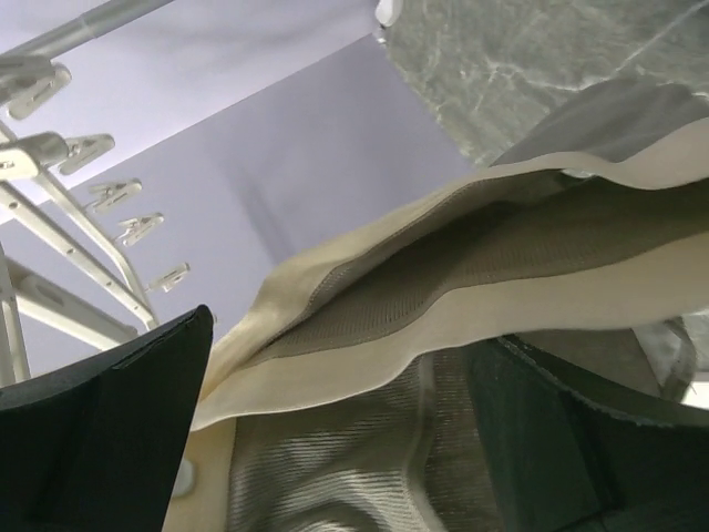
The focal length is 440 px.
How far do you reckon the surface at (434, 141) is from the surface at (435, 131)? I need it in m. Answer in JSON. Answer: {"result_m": 0.019}
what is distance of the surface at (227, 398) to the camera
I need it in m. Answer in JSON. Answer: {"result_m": 0.145}
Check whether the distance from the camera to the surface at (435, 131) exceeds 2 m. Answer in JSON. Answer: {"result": false}
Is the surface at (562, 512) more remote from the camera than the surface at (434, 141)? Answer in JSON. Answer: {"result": false}
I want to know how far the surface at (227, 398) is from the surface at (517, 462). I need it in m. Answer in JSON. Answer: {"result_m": 0.093}
